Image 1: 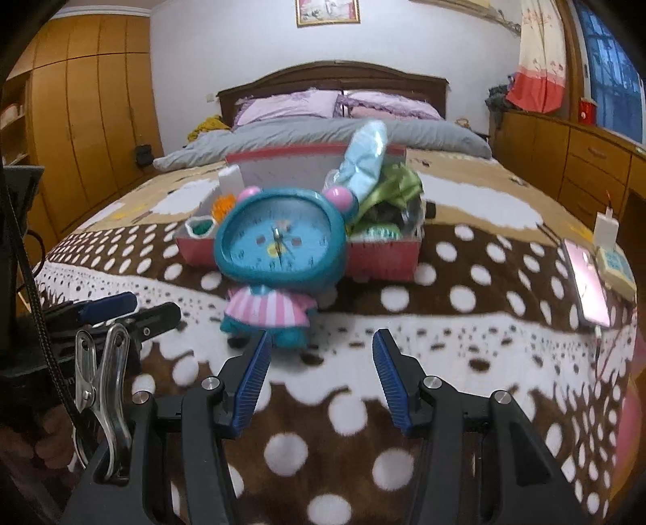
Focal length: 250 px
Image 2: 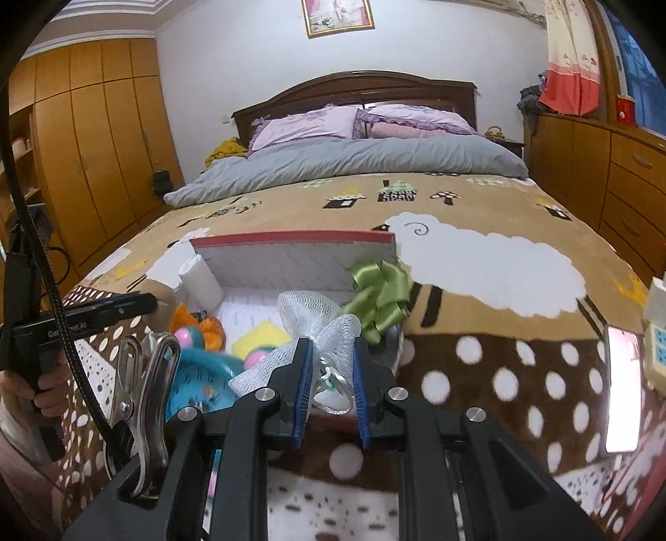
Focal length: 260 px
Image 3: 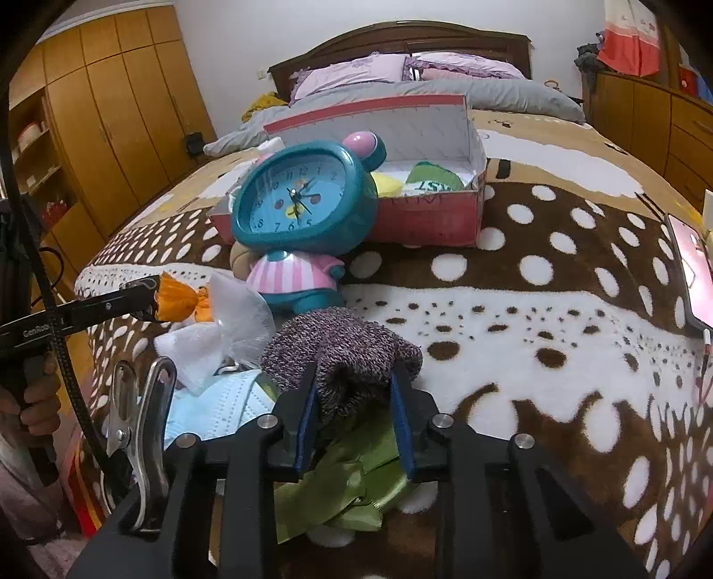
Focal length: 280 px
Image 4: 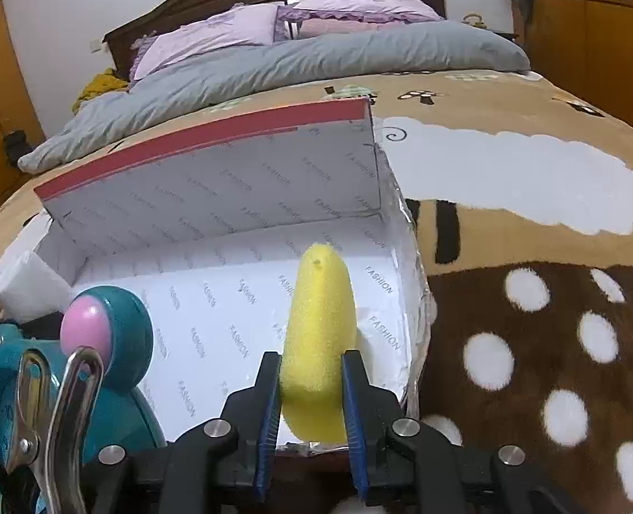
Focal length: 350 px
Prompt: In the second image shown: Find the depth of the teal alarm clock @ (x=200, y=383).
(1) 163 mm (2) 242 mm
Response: (1) 163 mm

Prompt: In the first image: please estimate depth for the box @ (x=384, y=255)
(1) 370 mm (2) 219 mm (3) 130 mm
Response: (2) 219 mm

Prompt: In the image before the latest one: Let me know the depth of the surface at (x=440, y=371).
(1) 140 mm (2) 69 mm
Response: (1) 140 mm

